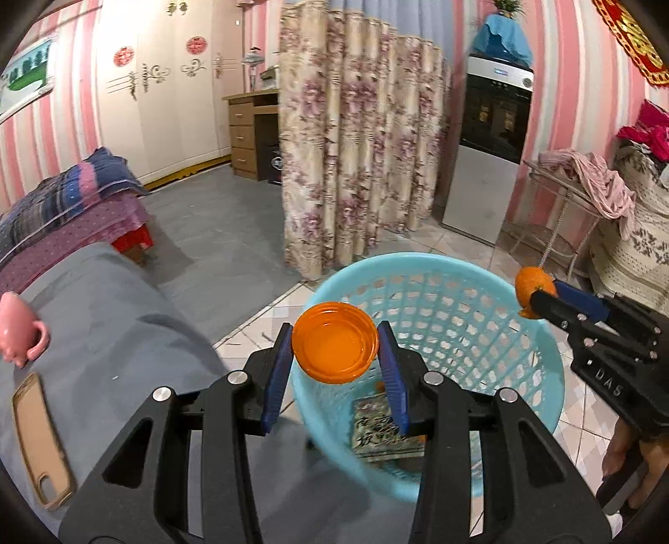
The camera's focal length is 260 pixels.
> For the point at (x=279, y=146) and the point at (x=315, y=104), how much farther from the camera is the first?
About 1.188m further away.
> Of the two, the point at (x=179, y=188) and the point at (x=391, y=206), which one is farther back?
The point at (x=179, y=188), I'd say.
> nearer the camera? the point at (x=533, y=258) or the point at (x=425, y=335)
The point at (x=425, y=335) is the nearer one.
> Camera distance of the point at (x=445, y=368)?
About 0.335m.
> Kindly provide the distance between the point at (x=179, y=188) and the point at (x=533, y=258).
Close to 2.703m.
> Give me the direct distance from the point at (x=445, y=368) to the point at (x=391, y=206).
0.891m or so.
